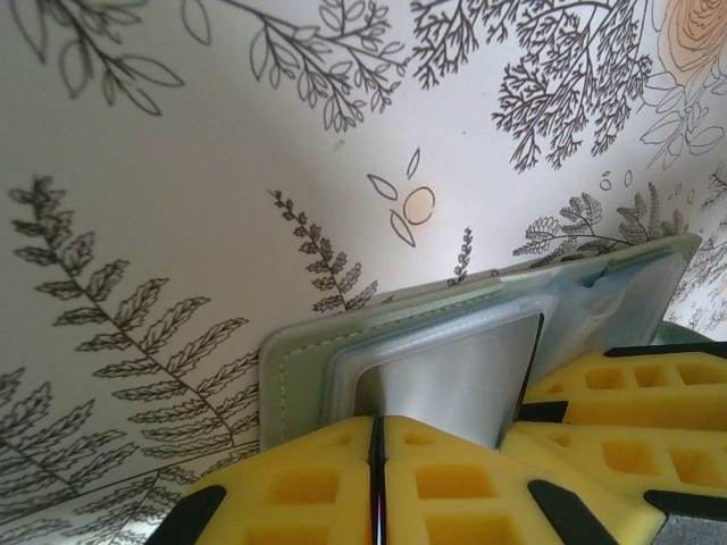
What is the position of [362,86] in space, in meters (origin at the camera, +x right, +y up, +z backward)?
(-0.001, 0.027, -0.063)

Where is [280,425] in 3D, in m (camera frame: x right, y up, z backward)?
(-0.017, -0.030, -0.086)

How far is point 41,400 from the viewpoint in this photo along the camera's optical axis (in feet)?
0.194

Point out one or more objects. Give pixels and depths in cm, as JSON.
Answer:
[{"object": "grey sheet", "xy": [444, 380], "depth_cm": 10.3}]

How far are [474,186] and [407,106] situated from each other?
0.079 ft

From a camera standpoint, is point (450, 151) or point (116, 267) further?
point (450, 151)

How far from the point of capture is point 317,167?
0.216ft

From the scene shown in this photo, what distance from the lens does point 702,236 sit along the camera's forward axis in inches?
6.71

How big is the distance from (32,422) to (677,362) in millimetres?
150

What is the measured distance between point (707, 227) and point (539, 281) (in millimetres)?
106

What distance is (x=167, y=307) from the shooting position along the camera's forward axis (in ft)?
0.207

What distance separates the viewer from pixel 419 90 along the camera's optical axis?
6.9 centimetres

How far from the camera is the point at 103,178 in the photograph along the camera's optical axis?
5.1 centimetres

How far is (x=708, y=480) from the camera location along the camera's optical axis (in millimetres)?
92

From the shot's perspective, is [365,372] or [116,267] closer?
[116,267]

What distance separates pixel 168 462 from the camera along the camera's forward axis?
0.077 m

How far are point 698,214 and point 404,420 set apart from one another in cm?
14.1

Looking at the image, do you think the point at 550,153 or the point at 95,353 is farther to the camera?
the point at 550,153
